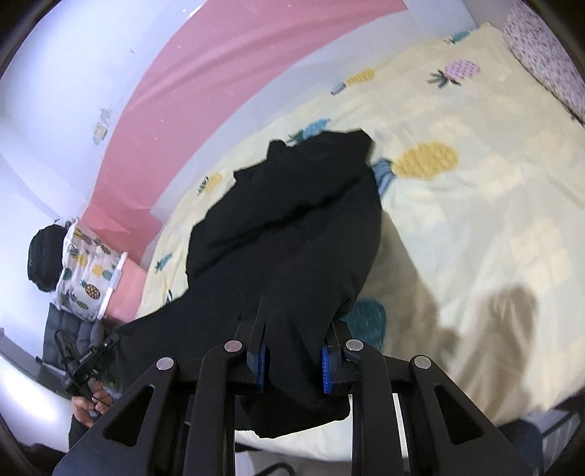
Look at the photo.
Q: Which sits in front relative to the camera, the point at (359, 308) or the point at (393, 350)?
A: The point at (393, 350)
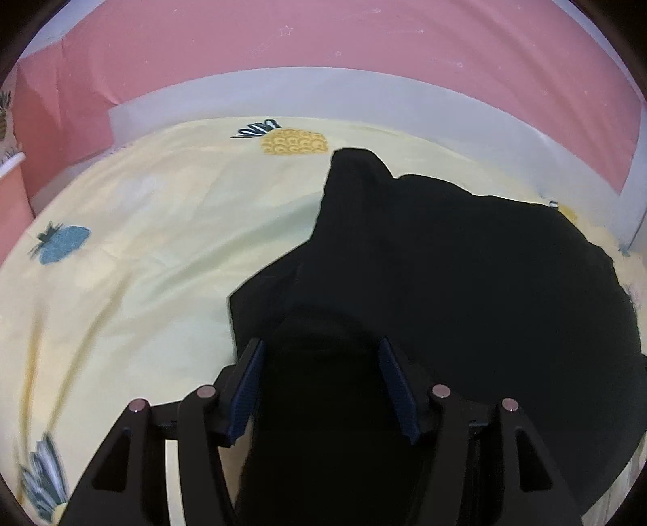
Q: Which sits in front relative to the camera, the point at (160, 274) or the point at (256, 124)?
A: The point at (160, 274)
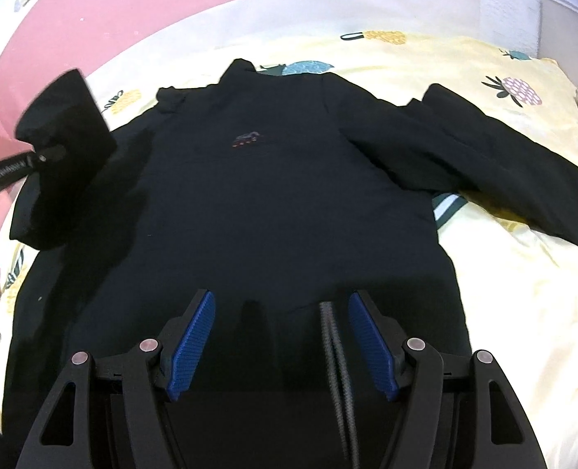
Q: Which sits in front relative to the camera, the point at (112, 186) or the point at (398, 85)?
A: The point at (112, 186)
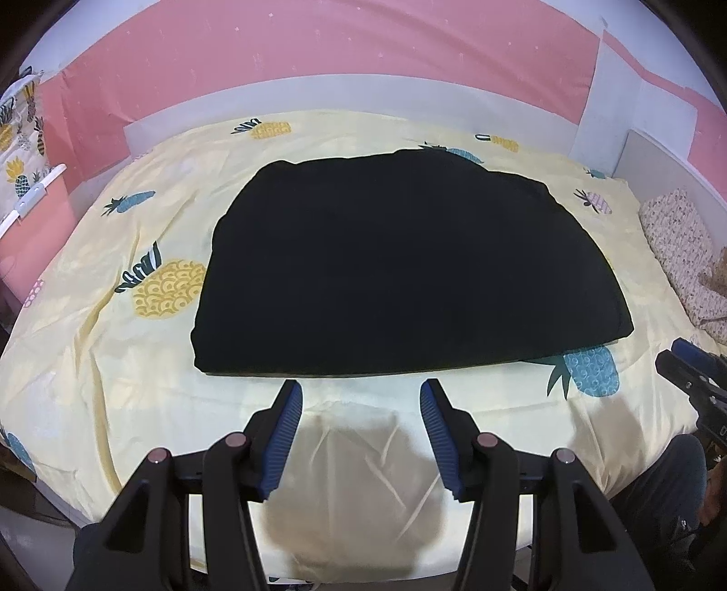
Q: Which sits in front relative to the camera, the point at (316, 392) or the point at (517, 243)?
A: The point at (316, 392)
